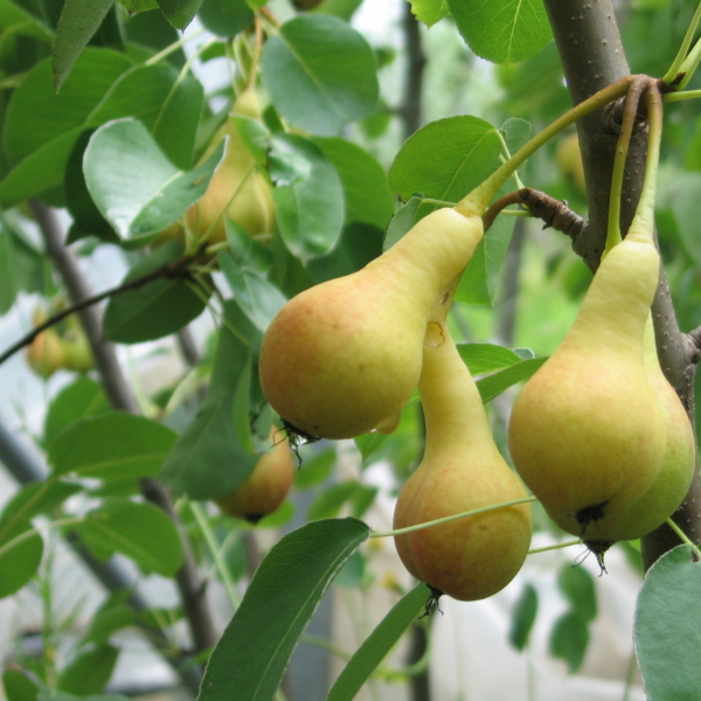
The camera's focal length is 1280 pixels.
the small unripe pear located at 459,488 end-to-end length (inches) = 2.8
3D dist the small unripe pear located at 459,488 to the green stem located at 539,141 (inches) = 3.5
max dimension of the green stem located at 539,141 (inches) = 2.2
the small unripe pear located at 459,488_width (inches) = 1.2
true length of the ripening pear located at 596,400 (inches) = 2.6
